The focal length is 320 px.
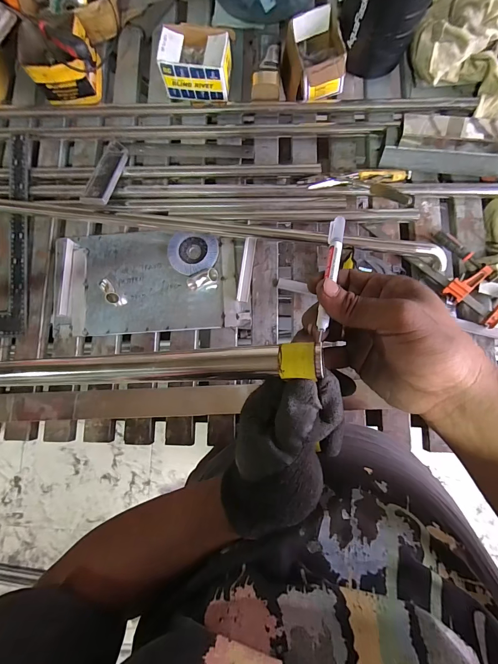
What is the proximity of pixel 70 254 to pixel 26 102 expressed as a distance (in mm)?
371

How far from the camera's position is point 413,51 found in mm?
593

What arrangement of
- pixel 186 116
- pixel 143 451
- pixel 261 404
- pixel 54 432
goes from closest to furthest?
pixel 261 404 → pixel 54 432 → pixel 186 116 → pixel 143 451

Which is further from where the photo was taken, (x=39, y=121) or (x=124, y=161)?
(x=39, y=121)

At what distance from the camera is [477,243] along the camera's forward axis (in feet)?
1.896

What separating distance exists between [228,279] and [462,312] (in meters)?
0.427

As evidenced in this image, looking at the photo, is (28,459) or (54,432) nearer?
(54,432)

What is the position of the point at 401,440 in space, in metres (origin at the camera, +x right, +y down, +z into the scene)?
(0.263, 0.187, 0.544)

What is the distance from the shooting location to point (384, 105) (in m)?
0.630

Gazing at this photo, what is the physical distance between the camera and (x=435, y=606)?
219 mm

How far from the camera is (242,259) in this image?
0.591 m

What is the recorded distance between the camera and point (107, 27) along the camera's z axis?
2.042 feet

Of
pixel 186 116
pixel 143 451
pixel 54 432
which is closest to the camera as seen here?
pixel 54 432

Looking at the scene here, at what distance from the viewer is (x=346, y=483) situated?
293 mm

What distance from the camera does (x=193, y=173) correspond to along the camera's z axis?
63.0 cm

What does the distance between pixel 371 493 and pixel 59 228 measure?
696mm

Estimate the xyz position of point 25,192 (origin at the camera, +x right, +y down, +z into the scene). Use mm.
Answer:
(-436, -272, 614)

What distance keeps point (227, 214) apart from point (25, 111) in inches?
19.87

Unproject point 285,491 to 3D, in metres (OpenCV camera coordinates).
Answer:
(0.025, 0.108, 0.214)

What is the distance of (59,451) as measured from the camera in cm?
140.1

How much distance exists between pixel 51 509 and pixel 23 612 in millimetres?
1466

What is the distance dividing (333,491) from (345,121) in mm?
681

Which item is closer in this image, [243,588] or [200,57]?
[243,588]
